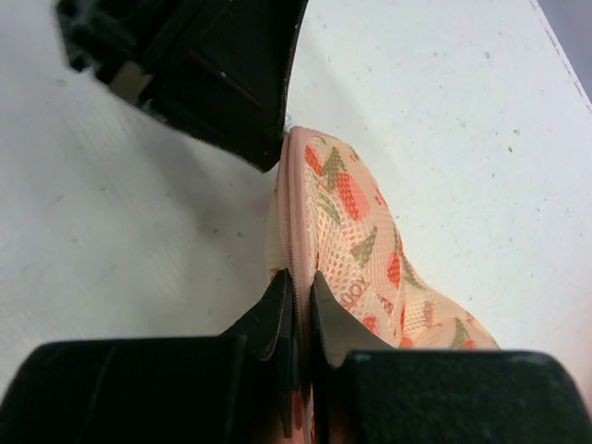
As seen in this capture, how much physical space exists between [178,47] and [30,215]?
0.145 m

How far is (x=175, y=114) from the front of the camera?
12.3 cm

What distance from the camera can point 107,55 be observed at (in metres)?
0.090

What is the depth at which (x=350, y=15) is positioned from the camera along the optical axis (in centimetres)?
31.0

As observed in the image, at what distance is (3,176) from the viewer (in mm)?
183

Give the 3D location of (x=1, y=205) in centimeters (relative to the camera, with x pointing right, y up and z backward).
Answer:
(-15.2, 1.1, -18.1)

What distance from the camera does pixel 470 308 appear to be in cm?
31.3

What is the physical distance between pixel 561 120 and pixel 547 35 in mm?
117

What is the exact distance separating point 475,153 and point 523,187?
0.241 ft

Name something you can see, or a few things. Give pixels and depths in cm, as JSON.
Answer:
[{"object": "laundry bag", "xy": [365, 236], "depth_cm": 17.0}]

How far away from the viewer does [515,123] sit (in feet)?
1.285

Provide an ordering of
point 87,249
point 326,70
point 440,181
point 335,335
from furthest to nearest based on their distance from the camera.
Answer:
point 440,181 → point 326,70 → point 87,249 → point 335,335

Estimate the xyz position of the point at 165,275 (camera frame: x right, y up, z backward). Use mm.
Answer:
(-80, -27, -210)

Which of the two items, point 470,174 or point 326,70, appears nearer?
point 326,70

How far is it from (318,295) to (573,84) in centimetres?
53.6

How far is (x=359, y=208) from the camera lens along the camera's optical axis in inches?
6.72

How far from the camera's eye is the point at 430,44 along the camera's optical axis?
35.1cm

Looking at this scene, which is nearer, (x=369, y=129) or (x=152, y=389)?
(x=152, y=389)
